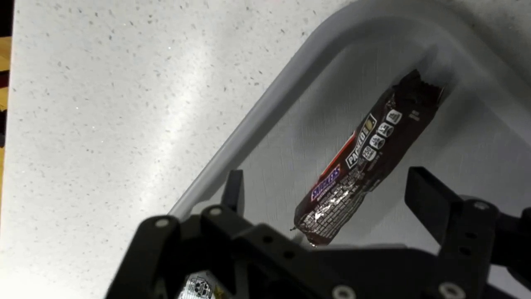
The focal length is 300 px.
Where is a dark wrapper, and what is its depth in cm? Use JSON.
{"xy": [397, 119], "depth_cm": 17.2}
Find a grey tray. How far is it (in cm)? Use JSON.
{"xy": [386, 36], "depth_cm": 18.1}
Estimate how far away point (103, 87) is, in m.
0.231
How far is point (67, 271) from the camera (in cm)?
33.8
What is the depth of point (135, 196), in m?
0.273
